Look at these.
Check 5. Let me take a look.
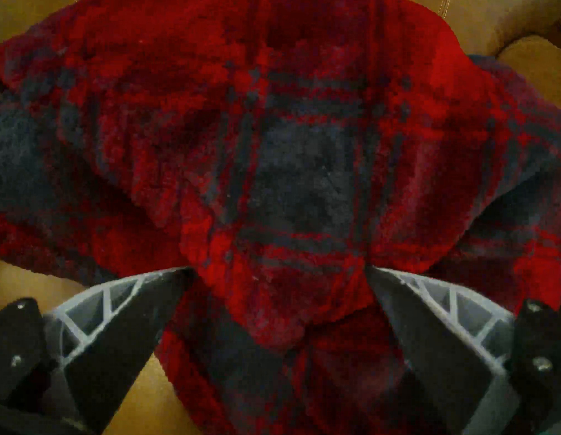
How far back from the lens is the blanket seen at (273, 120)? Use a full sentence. The z-distance from the camera to the blanket seen at (273, 120) is 3.4 in.
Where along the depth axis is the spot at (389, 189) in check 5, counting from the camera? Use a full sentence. Looking through the camera, the spot at (389, 189) in check 5 is about 3.7 in away.
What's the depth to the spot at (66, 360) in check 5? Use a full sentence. Seen from the camera, the spot at (66, 360) in check 5 lies at a depth of 2.0 in.
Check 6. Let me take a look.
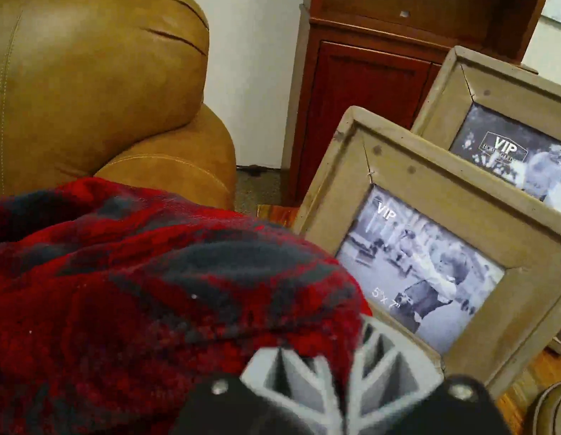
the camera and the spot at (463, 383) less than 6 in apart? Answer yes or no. Yes.
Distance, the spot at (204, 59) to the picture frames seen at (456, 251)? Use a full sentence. A straight line from the spot at (204, 59) to the picture frames seen at (456, 251) would be 22.5 in long.
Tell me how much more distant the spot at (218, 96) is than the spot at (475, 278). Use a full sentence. The spot at (218, 96) is more remote from the camera than the spot at (475, 278) by 54.3 in.
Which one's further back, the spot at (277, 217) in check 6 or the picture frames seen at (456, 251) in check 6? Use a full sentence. Between the spot at (277, 217) in check 6 and the picture frames seen at (456, 251) in check 6, the more distant from the lens is the spot at (277, 217) in check 6.
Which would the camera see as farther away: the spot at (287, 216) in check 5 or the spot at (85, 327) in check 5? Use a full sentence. Between the spot at (287, 216) in check 5 and the spot at (85, 327) in check 5, the greater distance from the camera belongs to the spot at (287, 216) in check 5.
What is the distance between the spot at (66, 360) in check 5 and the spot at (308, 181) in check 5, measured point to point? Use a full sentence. A straight line from the spot at (66, 360) in check 5 to the spot at (308, 181) in check 5 would be 3.2 in long.
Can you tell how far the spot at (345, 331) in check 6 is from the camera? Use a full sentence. The estimated depth of the spot at (345, 331) in check 6 from the camera is 4.0 in.
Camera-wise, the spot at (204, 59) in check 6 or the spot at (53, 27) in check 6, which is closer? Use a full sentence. Checking the spot at (204, 59) in check 6 against the spot at (53, 27) in check 6, the one with less depth is the spot at (53, 27) in check 6.
